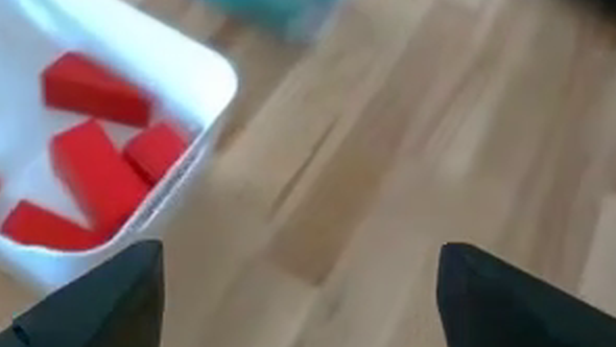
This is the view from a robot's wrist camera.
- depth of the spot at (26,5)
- 0.395 m
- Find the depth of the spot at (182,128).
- 0.395 m
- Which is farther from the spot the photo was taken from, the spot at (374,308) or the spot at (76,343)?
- the spot at (374,308)
